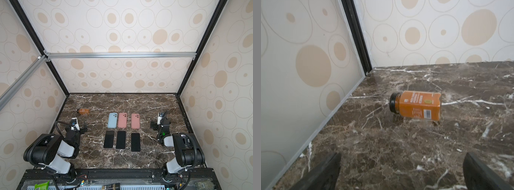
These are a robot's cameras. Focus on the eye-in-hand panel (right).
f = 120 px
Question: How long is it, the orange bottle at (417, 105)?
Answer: About 10.6 centimeters, I think.

